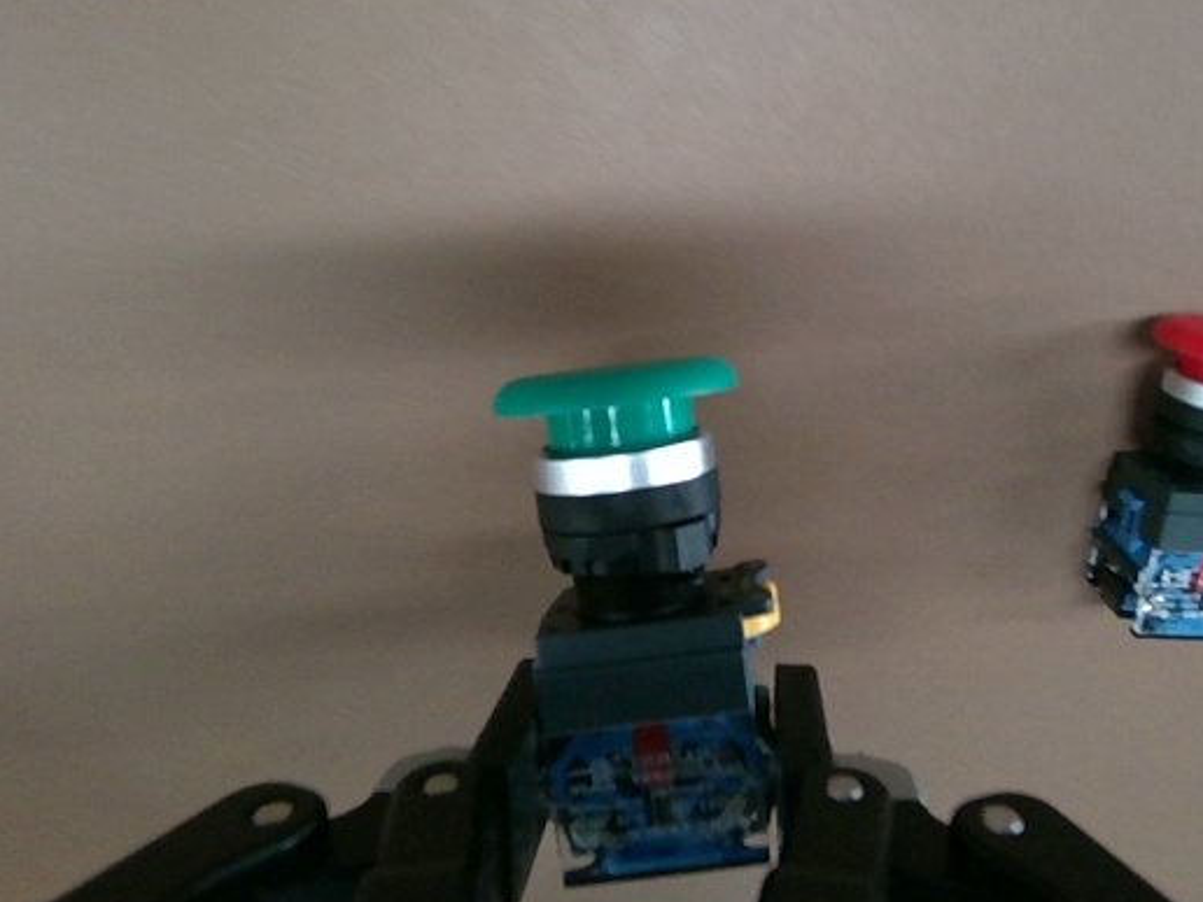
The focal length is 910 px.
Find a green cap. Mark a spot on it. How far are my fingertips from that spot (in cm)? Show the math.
Where the fingertips would meet: at (671, 718), depth ≈ 16.4 cm
Green cap: at (635, 409), depth ≈ 13.5 cm
Ahead = object depth - fingertip depth = 13.5 - 16.4 = -2.9 cm
Right of the fingertips ≈ -0.3 cm
Down from the fingertips ≈ -5.7 cm
Total distance = √(ahead² + right² + down²) = √((-2.9)² + (-0.3)² + (-5.7)²) = 6.4 cm
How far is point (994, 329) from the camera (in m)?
0.227
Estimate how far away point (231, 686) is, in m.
0.238
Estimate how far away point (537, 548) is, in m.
0.234
